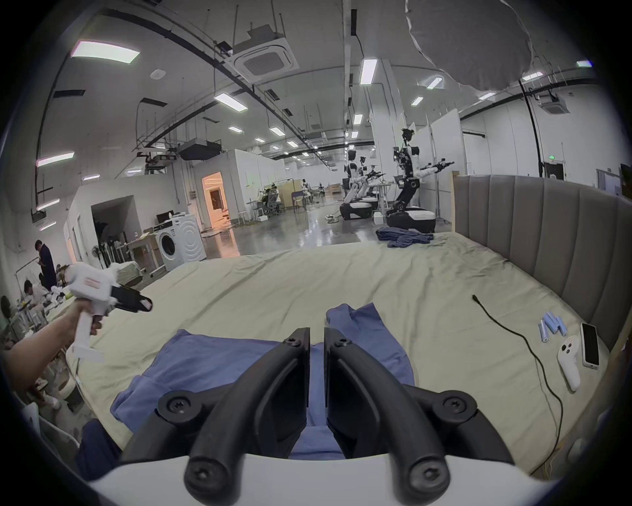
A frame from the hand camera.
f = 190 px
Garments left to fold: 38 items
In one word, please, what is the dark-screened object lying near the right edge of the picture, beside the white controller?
Phone
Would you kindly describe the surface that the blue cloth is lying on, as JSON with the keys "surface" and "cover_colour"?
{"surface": "bed", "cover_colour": "pale green"}
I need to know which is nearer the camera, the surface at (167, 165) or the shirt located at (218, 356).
the shirt located at (218, 356)
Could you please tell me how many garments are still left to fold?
38 items
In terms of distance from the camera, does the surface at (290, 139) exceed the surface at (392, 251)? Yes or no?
yes
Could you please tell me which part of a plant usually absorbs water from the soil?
The roots
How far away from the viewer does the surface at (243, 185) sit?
6.94 metres
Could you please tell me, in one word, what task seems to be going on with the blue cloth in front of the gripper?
Folding
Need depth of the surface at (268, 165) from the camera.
7.53 metres
